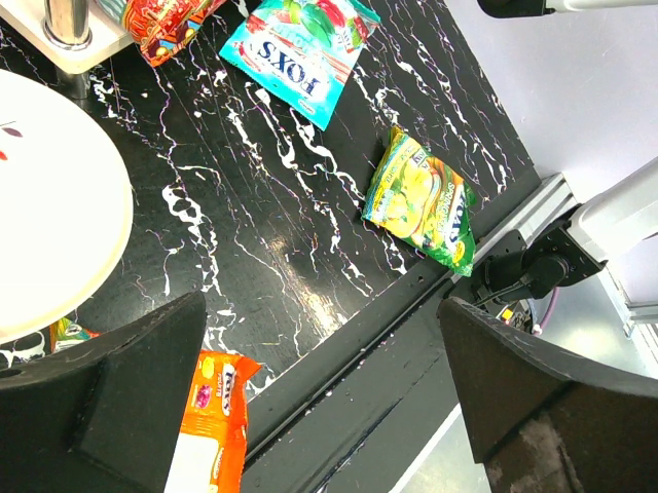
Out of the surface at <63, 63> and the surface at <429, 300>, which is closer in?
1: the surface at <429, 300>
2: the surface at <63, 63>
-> 2
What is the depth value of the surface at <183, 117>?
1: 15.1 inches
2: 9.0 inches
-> 1
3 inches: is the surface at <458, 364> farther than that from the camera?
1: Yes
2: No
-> 1
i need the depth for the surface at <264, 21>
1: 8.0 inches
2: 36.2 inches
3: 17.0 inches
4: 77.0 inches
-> 3
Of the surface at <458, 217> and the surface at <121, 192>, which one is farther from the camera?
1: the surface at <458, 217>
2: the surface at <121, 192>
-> 1
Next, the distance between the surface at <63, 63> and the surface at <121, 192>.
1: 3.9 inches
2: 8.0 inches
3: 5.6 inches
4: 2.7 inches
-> 1
